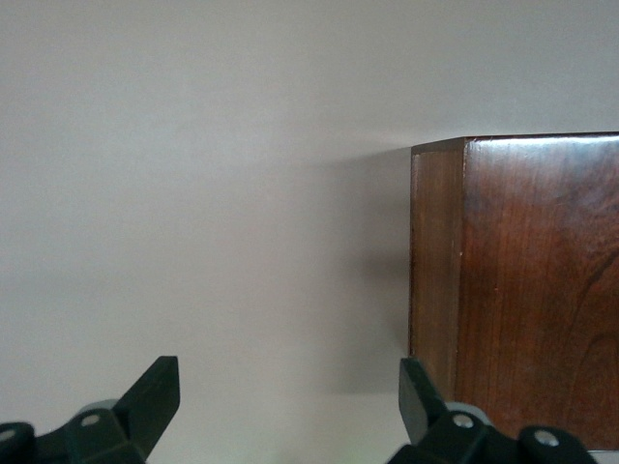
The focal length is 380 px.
Is the box located at <435, 261> located on the left relative to the gripper in this image?
Answer:
no
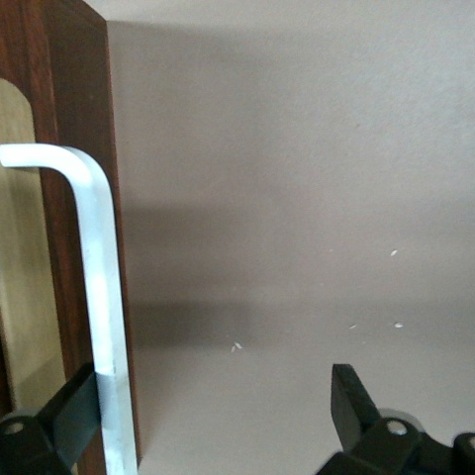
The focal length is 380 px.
Is the handle located at <99, 286> located on the left relative to the gripper in this image?
Answer:
yes
